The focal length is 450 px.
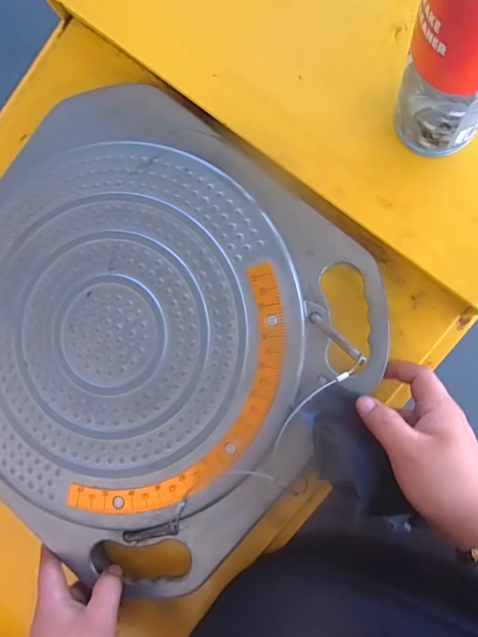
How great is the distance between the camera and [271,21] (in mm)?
380

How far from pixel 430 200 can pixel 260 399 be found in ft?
0.678

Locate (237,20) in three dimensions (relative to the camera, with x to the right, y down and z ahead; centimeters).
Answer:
(0.0, -24.9, 38.9)

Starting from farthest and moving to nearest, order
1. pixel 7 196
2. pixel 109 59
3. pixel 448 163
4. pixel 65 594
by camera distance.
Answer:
pixel 109 59 > pixel 7 196 > pixel 65 594 > pixel 448 163

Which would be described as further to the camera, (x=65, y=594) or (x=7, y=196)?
(x=7, y=196)

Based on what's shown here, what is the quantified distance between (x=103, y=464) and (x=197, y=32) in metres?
0.382

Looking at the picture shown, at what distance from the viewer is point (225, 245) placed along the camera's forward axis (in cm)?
37.6

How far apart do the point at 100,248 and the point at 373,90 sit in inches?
10.29

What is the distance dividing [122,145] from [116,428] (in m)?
0.246

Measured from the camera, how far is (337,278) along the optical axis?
408 mm

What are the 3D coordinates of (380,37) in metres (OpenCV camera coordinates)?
(0.112, -0.220, 0.358)

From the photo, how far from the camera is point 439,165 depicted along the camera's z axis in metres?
0.346

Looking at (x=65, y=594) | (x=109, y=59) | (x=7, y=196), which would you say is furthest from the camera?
(x=109, y=59)

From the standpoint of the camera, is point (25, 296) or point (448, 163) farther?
point (25, 296)

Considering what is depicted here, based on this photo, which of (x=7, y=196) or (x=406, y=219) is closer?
(x=406, y=219)

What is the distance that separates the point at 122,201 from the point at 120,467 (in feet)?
0.756

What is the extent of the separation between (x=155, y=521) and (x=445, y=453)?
0.794ft

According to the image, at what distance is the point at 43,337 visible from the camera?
407mm

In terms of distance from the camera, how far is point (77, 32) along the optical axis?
1.571 ft

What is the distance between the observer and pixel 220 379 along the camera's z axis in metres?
0.370

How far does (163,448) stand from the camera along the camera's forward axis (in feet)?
1.233

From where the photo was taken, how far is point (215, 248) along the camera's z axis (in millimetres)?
378

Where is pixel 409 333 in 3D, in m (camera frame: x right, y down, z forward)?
(0.153, 0.014, 0.394)
